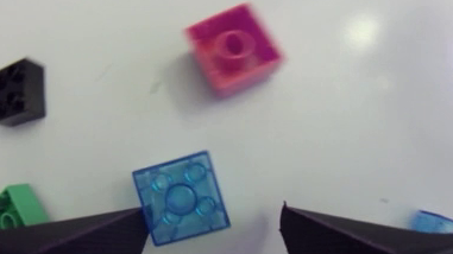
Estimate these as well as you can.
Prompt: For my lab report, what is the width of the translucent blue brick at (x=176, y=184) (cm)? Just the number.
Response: 3.1

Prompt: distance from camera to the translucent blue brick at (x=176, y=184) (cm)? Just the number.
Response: 10.7

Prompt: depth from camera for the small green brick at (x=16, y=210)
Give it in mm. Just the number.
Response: 113

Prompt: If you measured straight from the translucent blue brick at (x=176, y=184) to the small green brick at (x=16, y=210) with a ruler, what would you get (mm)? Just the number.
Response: 93

